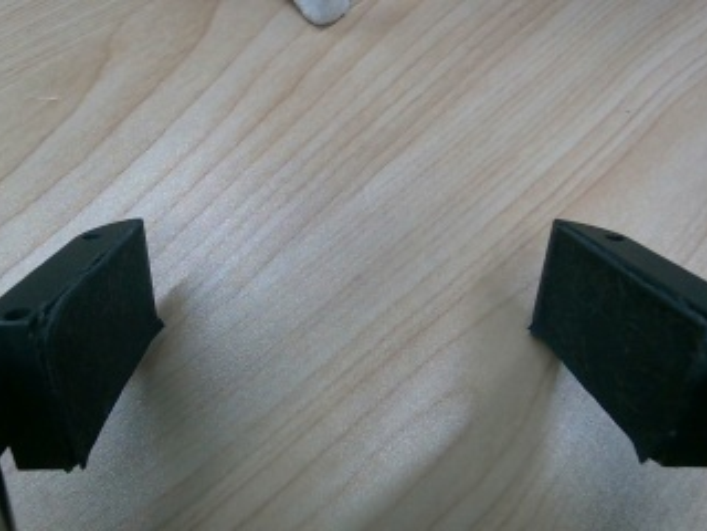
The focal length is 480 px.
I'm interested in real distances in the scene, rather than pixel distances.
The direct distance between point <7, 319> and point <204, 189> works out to 2.4 in.
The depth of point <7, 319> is 2.2 in.
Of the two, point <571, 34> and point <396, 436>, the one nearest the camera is point <396, 436>.
